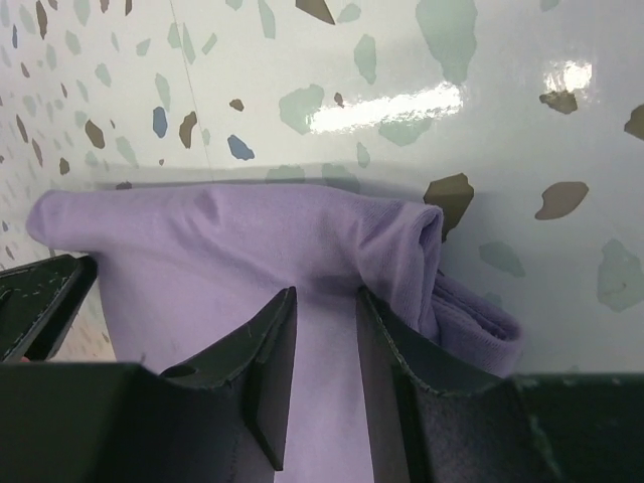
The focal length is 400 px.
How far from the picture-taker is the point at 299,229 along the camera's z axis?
14.6cm

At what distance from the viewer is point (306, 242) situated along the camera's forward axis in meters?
0.147

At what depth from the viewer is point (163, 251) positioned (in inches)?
7.96

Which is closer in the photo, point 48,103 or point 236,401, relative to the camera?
point 236,401

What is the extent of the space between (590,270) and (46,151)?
1.111 ft

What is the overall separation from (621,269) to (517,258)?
25 millimetres

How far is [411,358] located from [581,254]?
6.2cm

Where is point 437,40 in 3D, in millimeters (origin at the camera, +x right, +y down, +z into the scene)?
(30, -58, 110)

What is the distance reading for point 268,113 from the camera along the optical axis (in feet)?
0.505

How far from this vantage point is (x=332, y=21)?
0.126m

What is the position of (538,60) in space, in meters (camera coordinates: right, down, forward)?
(0.052, -0.047, 0.098)

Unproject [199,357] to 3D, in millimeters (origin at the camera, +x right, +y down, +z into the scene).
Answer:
(-27, 23, 82)

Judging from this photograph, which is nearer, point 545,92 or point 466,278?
point 545,92

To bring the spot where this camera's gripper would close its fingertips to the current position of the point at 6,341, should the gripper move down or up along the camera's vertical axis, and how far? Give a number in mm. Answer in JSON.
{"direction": "down", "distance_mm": 34}

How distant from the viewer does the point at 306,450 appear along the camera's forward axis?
0.634 feet

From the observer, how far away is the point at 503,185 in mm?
113

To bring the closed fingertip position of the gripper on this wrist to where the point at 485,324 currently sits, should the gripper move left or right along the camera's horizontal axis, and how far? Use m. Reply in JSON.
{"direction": "right", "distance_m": 0.052}

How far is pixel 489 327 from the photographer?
0.417ft

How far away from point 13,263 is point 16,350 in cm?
28.5

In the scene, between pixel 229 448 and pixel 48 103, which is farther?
pixel 48 103

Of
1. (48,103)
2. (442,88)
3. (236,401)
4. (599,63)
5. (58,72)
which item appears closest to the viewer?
(236,401)

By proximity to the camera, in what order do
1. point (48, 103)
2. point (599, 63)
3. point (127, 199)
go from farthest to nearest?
point (48, 103), point (127, 199), point (599, 63)

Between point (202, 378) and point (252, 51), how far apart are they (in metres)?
0.126

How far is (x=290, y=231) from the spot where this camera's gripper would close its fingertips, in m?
0.027

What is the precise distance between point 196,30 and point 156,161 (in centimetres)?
7.4

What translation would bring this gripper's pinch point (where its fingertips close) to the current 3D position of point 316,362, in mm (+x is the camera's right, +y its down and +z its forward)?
(-5, 32, 22)

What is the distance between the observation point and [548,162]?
0.104 m
